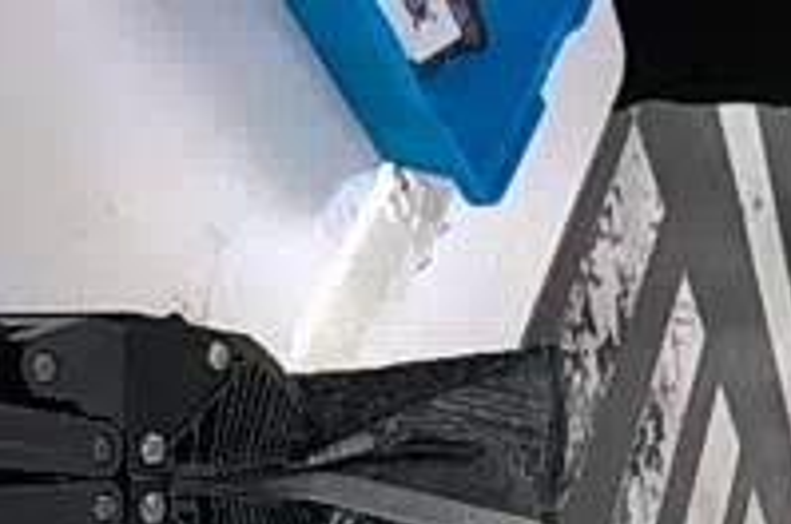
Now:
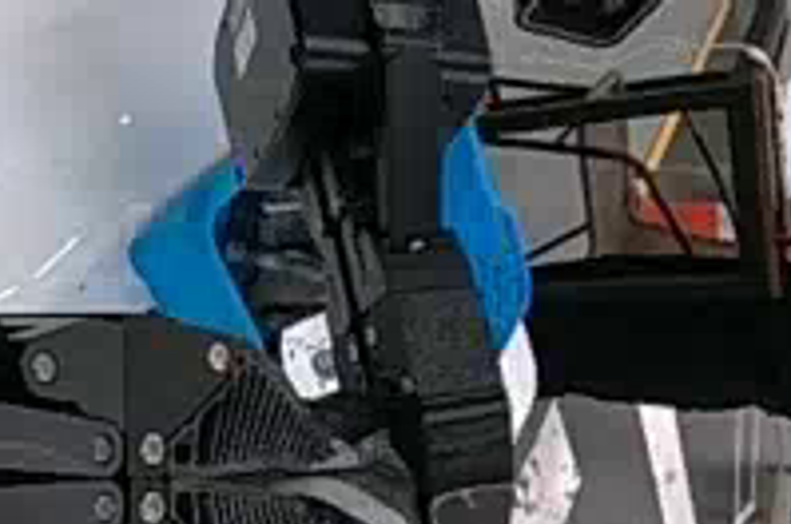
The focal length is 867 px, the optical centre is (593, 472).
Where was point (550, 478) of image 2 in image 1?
[634, 207]
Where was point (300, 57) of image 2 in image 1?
out of view
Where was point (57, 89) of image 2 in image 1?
out of view
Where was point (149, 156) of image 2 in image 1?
out of view
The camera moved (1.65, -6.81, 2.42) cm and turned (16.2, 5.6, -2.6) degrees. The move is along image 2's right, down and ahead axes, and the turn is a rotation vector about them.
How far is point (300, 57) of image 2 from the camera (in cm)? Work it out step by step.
Match in image 1: out of view, so can't triangulate
Depth by eye ≈ 28.5 cm
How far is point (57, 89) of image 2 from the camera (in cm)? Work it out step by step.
Match in image 1: out of view, so can't triangulate
Depth by eye ≈ 42.9 cm
